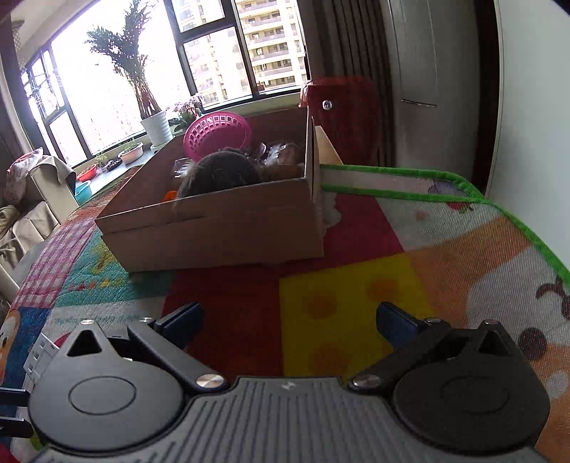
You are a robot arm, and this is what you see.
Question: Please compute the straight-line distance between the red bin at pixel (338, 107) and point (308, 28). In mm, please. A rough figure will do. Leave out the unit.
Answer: 440

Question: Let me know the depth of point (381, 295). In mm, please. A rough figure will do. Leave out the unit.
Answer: 166

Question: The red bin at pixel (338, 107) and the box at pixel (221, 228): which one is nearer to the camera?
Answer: box

